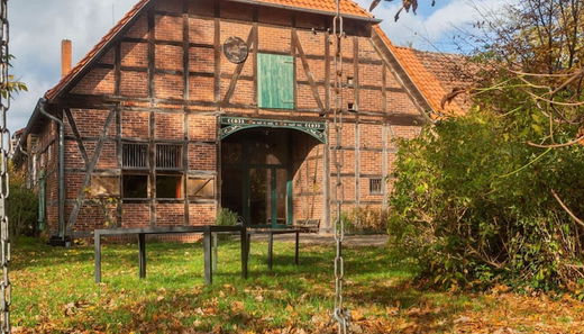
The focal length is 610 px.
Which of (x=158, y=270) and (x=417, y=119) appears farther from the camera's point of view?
(x=417, y=119)

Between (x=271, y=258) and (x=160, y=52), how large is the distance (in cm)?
892

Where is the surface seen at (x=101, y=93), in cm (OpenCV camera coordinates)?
(-488, -187, 1545)

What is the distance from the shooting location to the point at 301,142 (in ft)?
65.4

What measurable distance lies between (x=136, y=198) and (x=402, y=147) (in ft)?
33.0

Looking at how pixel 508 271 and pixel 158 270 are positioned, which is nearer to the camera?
pixel 508 271

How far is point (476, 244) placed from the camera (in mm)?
6951

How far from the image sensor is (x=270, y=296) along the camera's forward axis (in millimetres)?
6784

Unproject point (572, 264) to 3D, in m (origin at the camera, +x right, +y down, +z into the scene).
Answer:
(2.67, 0.93, 6.01)

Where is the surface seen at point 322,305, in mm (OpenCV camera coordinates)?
(312, 1410, 6276)

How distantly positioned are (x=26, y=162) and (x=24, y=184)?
17.0 ft

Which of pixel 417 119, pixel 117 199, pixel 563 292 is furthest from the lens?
pixel 417 119

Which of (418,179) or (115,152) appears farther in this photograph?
(115,152)

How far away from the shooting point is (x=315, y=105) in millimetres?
17827

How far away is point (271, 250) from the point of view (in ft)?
29.3

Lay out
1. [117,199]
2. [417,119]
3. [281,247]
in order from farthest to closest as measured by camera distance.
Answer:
[417,119] > [117,199] > [281,247]

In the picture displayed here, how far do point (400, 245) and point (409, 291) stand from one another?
21.5 inches

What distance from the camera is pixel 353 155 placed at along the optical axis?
18388 millimetres

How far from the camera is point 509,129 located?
6435 mm

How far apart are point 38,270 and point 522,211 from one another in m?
7.42

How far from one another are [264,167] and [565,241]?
46.7 feet

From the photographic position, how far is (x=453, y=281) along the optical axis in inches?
277

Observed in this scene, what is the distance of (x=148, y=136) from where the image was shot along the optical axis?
1600 centimetres
